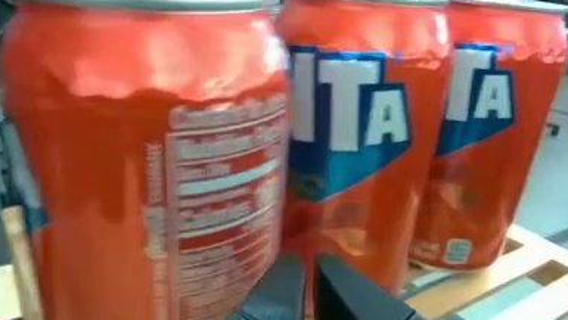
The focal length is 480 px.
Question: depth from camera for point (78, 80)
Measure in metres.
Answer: The depth is 0.094 m.

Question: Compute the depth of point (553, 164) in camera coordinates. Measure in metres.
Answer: Close to 3.425 m.

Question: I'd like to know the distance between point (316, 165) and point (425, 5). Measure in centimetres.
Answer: Estimated: 5.8 cm.

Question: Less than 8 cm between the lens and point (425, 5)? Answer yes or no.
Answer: no

